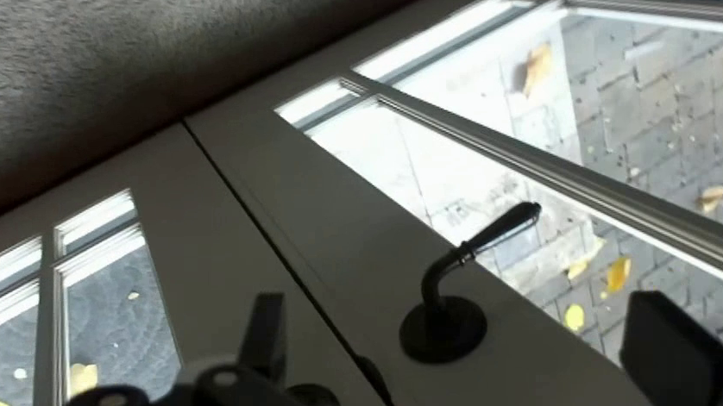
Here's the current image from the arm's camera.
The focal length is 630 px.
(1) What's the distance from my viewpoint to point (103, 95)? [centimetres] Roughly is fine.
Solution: Estimated at 115cm.
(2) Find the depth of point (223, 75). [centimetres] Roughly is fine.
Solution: About 122cm.
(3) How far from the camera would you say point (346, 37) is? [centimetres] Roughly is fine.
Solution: Its depth is about 124cm.
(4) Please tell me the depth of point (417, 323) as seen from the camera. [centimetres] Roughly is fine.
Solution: About 49cm from the camera.
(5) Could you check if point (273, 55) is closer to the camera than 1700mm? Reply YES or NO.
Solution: YES
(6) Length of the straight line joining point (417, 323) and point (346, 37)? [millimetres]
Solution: Roughly 856mm in a straight line.
